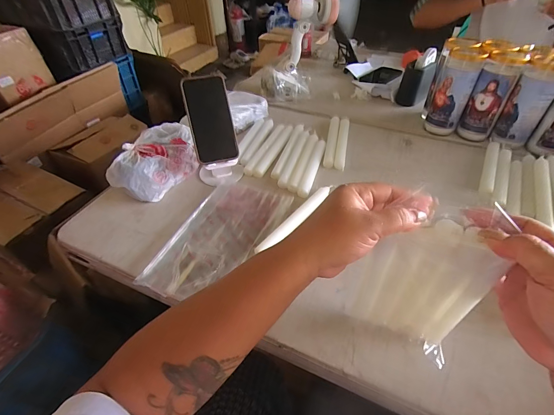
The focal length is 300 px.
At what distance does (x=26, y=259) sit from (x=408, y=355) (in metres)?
1.27

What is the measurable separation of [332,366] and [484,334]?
18.6cm

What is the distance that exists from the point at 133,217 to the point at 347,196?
0.45 metres

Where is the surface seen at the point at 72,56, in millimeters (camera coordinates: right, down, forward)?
(-1147, -846, 1668)

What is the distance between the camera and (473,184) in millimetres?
593

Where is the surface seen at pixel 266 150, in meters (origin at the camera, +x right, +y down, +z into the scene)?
(-0.025, -0.129, 0.680)

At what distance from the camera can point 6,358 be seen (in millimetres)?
524

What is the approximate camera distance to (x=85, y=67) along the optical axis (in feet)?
5.50

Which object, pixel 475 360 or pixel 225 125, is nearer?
pixel 475 360

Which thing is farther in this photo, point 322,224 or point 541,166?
point 541,166

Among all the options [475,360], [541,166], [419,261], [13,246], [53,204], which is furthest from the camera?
[53,204]

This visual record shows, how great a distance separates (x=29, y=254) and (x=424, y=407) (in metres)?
1.28

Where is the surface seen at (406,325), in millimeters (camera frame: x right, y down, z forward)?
(160, 146, 367)

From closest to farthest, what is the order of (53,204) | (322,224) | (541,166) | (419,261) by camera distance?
(322,224) < (419,261) < (541,166) < (53,204)

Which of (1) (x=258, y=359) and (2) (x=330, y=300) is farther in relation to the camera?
(1) (x=258, y=359)

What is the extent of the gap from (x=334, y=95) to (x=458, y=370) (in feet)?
2.57

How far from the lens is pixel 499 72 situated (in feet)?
2.12

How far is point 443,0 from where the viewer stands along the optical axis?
1193mm

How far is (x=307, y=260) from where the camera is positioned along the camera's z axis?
0.783ft

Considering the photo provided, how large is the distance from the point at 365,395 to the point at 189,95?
55.5cm

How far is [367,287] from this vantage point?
347mm

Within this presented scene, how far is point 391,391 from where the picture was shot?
35.7 centimetres

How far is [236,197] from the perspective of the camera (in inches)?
23.24
